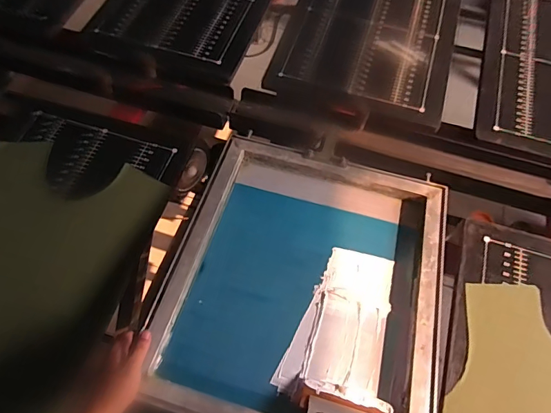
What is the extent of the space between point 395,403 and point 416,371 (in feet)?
0.177

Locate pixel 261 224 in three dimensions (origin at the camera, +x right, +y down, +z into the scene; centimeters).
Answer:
(-2.6, 3.4, 72.9)

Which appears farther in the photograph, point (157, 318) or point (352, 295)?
point (352, 295)

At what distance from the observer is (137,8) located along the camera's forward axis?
3.414ft

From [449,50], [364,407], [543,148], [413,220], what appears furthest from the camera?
[449,50]

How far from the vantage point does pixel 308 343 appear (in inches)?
24.08

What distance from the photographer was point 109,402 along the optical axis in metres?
0.476

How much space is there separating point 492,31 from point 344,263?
0.738 m

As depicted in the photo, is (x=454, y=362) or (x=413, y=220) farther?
(x=413, y=220)

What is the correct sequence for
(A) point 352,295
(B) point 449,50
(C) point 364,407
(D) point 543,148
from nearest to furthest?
(C) point 364,407 < (A) point 352,295 < (D) point 543,148 < (B) point 449,50

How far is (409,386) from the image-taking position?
1.888ft

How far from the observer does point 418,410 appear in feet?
1.810

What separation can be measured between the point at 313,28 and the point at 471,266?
26.51 inches

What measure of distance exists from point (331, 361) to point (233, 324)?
15.4 centimetres

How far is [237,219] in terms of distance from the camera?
0.724 metres

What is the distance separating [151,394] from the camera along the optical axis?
0.516 metres

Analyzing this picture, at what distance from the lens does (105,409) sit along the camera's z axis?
47.1cm

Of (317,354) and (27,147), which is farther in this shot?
(27,147)

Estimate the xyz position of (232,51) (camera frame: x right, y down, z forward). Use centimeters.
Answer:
(-10.5, -36.1, 100.0)

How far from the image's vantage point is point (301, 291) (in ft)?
2.178

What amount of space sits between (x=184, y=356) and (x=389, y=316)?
323 millimetres

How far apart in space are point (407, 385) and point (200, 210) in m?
0.419

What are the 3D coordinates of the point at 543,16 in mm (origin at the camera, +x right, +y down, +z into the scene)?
(641, -453, 1118)
